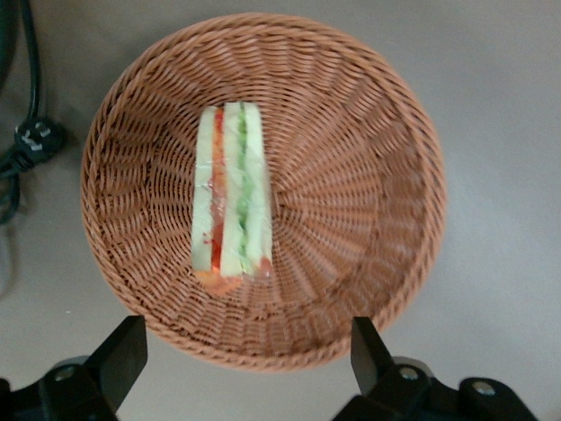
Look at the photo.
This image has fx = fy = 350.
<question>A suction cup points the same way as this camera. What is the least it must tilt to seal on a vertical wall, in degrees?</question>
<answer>77°</answer>
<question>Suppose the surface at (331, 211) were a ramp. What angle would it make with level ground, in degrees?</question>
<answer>2°</answer>
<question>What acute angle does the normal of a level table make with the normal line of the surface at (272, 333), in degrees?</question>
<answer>61°</answer>
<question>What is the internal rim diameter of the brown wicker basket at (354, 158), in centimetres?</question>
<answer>27 cm</answer>
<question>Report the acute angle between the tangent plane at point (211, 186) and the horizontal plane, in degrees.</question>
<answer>46°</answer>
